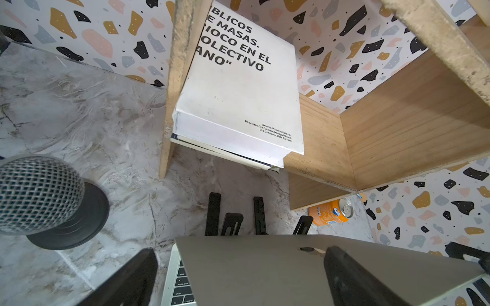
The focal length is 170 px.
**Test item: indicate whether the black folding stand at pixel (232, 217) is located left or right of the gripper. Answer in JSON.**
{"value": "left"}

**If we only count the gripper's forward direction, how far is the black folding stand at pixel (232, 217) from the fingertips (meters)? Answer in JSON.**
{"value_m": 0.137}

